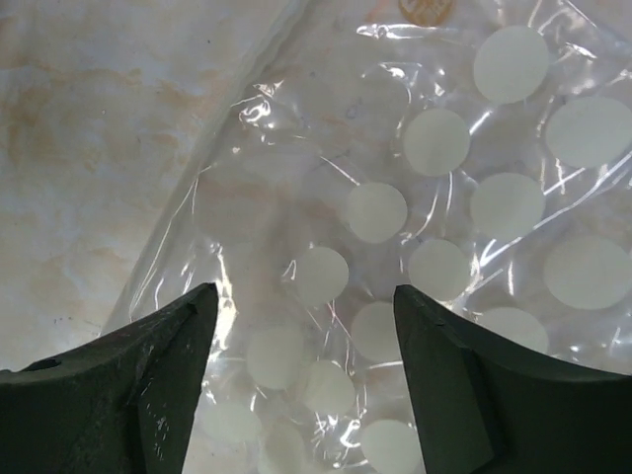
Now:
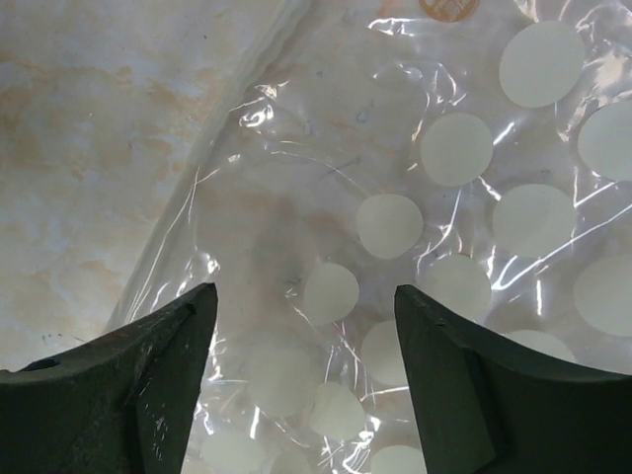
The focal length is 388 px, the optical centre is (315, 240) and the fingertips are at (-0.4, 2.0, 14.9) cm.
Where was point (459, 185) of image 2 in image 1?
[440, 175]
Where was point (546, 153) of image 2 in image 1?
[518, 145]
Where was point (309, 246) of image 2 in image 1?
[303, 232]
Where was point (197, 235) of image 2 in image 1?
[200, 223]
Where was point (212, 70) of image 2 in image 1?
[215, 71]
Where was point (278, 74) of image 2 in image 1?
[275, 74]
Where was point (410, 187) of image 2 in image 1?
[395, 177]
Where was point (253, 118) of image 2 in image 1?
[252, 113]
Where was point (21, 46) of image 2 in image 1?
[41, 51]
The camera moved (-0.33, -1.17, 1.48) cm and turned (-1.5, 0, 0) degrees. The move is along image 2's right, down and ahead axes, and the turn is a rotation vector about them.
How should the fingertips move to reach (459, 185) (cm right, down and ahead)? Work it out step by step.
Same point in image 1: (440, 175)
Lens distortion: small
With the camera's turn undone = (440, 175) rotated by (1.5, 0, 0) degrees = (441, 165)
Disparity in y = 165 - 185 = -20 px
Pixels from centre = 165 - 240 = -75 px
Depth = (focal length * move down - pixels from centre * move ahead) / disparity = (388 * (-1.17) - (-75) * 1.48) / (-20) = (-453.96 - (-111)) / (-20) = -342.96 / (-20) = 17.1 cm
Right of the camera = (x - centre x) * depth / focal length = (459 - 315) * 17.1 / 388 = 6.3 cm
Down from the camera = (y - centre y) * depth / focal length = (185 - 240) * 17.1 / 388 = -2.4 cm
From the fingertips = (right, down, depth) - fingertips = (6.3, -2.4, 17.1) - (-0.4, 2.0, 14.9) = (6.7, -4.4, 2.2) cm
Between the fingers? no
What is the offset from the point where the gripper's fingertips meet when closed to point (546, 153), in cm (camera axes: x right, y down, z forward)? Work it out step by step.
Same point in image 1: (518, 145)
Lens distortion: small
With the camera's turn undone = (518, 145) rotated by (1.5, 0, 0) degrees = (519, 134)
Disparity in x = 519 - 546 = -27 px
Pixels from centre = 519 - 315 = 204 px
Depth = (focal length * move right - pixels from centre * move ahead) / disparity = (388 * (-0.33) - 204 * 1.48) / (-27) = (-128.04 - 301.92) / (-27) = -429.96 / (-27) = 15.9 cm
Right of the camera = (x - centre x) * depth / focal length = (546 - 315) * 15.9 / 388 = 9.5 cm
Down from the camera = (y - centre y) * depth / focal length = (153 - 240) * 15.9 / 388 = -3.6 cm
From the fingertips = (right, down, depth) - fingertips = (9.5, -3.6, 15.9) - (-0.4, 2.0, 14.9) = (9.9, -5.6, 1.0) cm
Between the fingers? no
